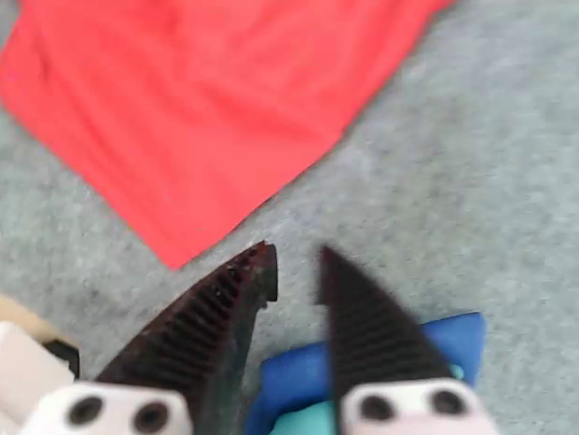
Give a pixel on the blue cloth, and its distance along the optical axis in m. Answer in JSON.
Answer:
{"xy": [460, 338], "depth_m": 0.267}

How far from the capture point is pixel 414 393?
7.8 centimetres

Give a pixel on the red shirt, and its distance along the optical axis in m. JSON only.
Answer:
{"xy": [209, 114], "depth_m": 0.194}

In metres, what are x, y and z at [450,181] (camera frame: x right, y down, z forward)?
(0.093, -0.021, 0.246)

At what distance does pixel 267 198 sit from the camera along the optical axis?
0.705 feet

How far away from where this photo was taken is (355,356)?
88mm

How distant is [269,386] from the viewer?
0.226 metres

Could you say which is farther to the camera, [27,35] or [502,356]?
[502,356]

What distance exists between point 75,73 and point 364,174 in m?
0.144

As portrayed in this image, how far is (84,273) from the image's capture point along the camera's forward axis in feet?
0.647

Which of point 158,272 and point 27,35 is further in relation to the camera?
point 158,272

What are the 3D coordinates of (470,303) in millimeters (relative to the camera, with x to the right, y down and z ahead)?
(119, 57, 281)

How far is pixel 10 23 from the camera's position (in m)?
0.161

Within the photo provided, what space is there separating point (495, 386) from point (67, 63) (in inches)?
13.28

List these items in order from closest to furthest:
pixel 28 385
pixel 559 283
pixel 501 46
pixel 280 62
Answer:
pixel 28 385 → pixel 280 62 → pixel 501 46 → pixel 559 283

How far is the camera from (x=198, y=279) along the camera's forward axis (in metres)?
0.217

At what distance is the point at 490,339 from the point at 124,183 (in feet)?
0.851

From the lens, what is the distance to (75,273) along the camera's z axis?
0.642 feet

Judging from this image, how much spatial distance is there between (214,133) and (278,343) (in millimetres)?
124
